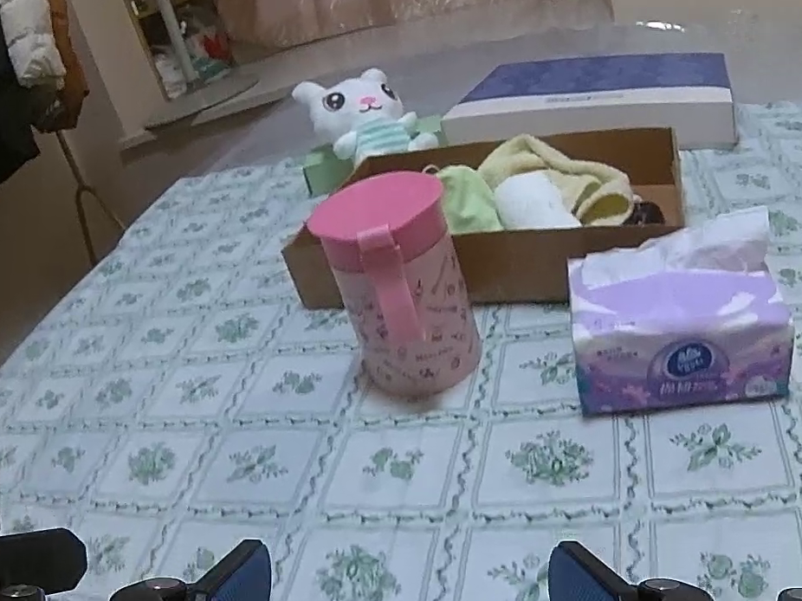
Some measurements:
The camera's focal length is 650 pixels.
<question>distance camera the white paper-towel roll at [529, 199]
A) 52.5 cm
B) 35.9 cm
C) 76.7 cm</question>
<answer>A) 52.5 cm</answer>
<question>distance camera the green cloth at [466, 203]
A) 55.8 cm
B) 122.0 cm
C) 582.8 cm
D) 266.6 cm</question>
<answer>A) 55.8 cm</answer>
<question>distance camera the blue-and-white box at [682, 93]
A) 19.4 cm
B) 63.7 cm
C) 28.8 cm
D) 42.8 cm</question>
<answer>B) 63.7 cm</answer>
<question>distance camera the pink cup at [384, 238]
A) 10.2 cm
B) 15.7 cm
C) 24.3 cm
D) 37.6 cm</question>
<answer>D) 37.6 cm</answer>
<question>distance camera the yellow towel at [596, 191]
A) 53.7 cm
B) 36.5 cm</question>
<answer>A) 53.7 cm</answer>
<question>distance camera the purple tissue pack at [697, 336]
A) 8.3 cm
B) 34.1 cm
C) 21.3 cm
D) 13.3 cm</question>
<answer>B) 34.1 cm</answer>
